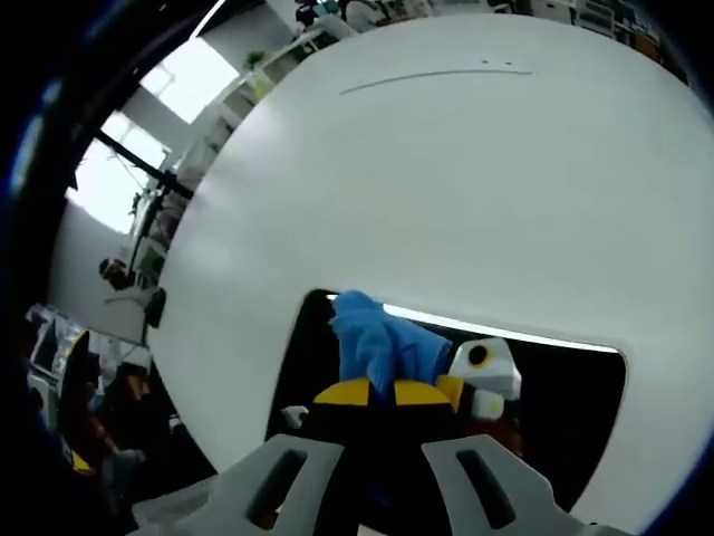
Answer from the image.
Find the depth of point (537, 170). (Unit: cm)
Roughly 13.4 centimetres

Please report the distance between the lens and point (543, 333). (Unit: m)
Roughly 0.103 metres

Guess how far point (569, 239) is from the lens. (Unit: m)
Roughly 0.111 metres

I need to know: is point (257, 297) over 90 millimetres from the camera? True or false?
True

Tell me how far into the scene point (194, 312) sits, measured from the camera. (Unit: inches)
Roughly 10.7 inches

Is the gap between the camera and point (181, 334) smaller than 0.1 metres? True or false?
False

